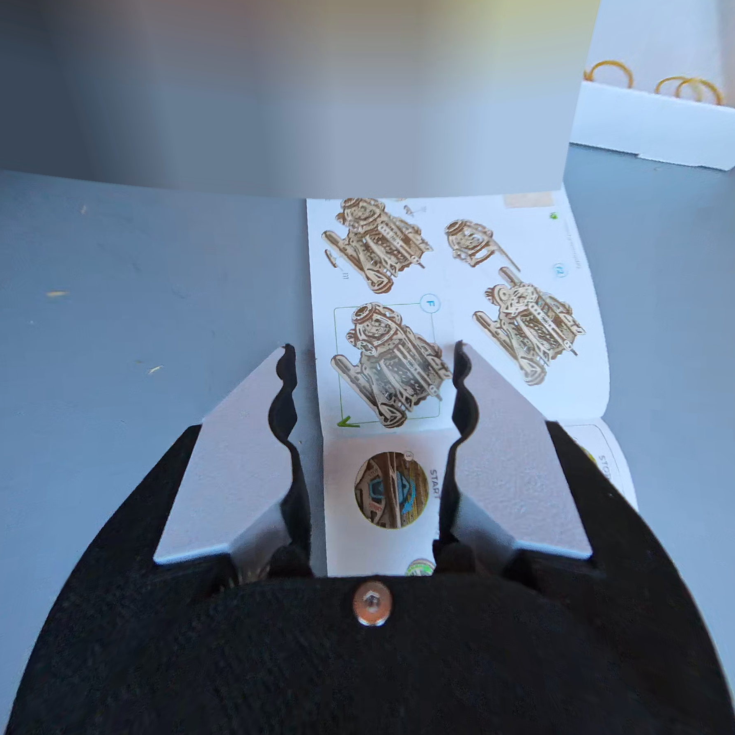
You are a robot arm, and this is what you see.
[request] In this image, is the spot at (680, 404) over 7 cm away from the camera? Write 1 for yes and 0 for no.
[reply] 1
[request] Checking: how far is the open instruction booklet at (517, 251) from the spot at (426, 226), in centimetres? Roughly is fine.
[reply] 5 cm
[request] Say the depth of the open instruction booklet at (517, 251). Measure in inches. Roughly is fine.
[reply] 7 in
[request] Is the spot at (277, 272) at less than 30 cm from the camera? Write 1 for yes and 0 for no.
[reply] 1
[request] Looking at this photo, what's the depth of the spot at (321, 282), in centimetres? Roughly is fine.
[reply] 17 cm
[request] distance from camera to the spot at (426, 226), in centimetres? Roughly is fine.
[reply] 18 cm
